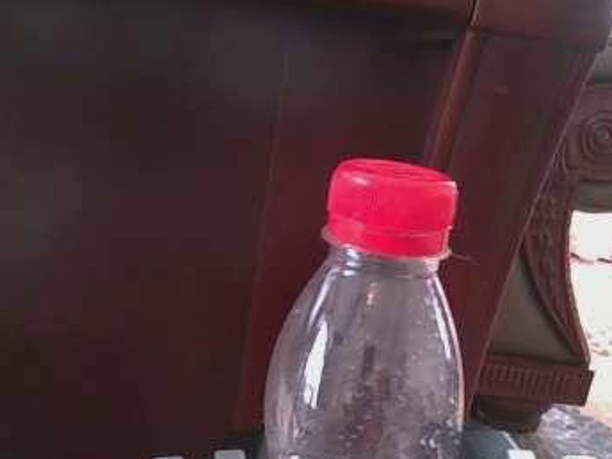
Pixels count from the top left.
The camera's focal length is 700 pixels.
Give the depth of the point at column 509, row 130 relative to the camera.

37.7 centimetres

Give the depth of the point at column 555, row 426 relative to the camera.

131.4 centimetres

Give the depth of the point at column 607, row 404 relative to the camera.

144.2 centimetres

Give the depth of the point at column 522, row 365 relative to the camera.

119.9 centimetres

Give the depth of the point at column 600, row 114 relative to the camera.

110.9 centimetres

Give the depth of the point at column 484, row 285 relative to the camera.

42.4 centimetres

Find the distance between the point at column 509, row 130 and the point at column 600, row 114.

82.6 centimetres

